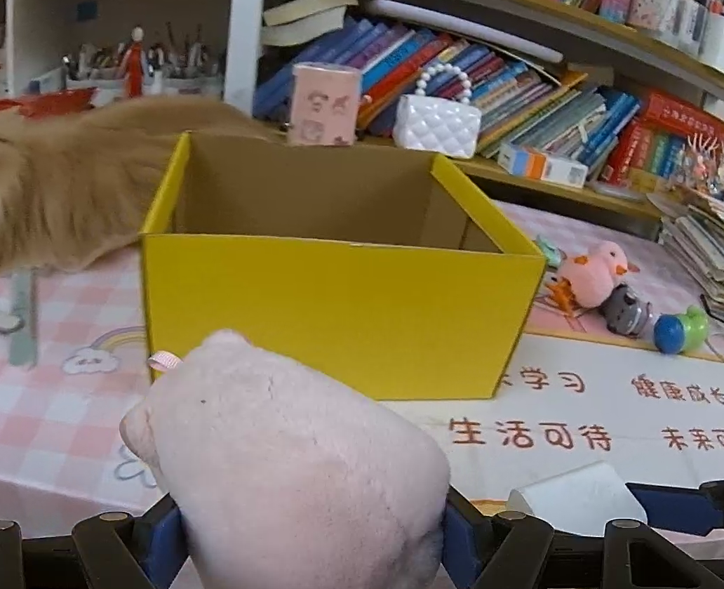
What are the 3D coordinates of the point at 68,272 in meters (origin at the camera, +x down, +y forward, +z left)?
(-0.027, 0.425, 0.265)

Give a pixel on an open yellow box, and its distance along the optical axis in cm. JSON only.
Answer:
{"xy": [340, 309], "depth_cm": 30.3}

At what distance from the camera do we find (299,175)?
47.5 centimetres

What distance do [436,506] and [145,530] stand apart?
6.7 centimetres

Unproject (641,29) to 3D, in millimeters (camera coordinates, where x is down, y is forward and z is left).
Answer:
(-437, 677, -451)

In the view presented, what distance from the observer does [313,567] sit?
0.100 m

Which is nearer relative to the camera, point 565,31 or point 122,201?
point 122,201

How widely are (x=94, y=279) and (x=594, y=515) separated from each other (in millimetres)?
422

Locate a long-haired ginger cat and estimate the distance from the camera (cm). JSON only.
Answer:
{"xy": [18, 189], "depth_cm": 40.1}

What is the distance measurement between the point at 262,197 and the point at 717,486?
425mm

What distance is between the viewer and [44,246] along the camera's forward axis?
422 millimetres

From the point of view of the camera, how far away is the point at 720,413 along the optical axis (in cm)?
42.2

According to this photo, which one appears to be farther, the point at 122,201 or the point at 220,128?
the point at 220,128

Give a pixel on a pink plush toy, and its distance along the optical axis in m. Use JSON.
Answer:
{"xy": [306, 498], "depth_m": 0.106}

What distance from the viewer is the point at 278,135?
645 mm

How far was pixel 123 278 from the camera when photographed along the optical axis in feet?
1.412

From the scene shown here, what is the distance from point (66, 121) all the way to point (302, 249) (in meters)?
0.365

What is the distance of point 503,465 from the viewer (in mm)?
322

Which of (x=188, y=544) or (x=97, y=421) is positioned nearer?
(x=188, y=544)

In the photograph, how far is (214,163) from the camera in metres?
0.452
